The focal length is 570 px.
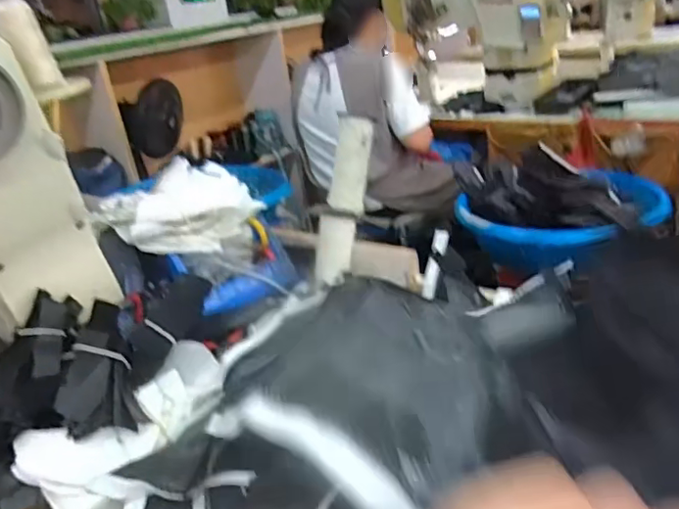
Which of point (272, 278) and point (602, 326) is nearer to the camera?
point (602, 326)

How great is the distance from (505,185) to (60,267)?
1.40m

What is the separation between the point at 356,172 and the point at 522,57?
4.710ft

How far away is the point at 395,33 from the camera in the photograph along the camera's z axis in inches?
87.96

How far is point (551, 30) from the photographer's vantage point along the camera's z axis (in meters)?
1.88

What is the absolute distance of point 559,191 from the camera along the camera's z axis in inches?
63.65

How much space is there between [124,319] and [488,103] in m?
1.80

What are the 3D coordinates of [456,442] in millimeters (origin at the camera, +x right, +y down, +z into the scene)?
(53, 85, 258)

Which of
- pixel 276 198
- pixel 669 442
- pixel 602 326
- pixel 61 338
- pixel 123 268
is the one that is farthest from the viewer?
pixel 276 198

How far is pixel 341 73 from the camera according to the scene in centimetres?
183.2

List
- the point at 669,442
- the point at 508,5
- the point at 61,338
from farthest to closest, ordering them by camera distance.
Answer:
the point at 508,5 > the point at 61,338 > the point at 669,442

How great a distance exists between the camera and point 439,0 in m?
2.09

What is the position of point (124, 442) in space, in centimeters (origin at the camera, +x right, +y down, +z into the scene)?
(-23.1, 20.4, 62.1)

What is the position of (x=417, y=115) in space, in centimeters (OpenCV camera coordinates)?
(25.7, -45.4, 186.9)

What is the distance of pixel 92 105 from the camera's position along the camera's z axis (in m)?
2.14

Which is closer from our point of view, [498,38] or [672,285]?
[672,285]

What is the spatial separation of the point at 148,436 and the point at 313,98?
4.936 ft

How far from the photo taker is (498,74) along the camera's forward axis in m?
2.14

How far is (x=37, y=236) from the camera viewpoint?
0.72m

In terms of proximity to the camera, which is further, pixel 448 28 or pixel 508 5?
pixel 448 28

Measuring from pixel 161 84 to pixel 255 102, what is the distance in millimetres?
601

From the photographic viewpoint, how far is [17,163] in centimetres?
67.2

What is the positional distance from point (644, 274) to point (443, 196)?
6.163 feet
